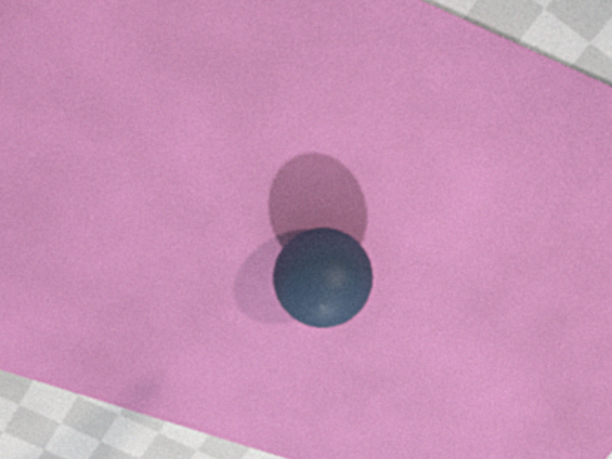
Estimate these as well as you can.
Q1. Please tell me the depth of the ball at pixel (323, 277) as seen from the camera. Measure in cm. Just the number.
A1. 22.5

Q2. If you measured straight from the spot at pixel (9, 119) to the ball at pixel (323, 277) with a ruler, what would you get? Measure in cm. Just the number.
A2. 12.4

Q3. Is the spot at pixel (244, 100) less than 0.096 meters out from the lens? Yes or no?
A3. No.

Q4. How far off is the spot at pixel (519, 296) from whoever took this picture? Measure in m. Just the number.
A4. 0.265

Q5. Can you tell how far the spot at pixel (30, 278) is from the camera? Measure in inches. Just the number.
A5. 10.7

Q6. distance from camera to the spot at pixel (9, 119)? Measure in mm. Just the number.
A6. 239

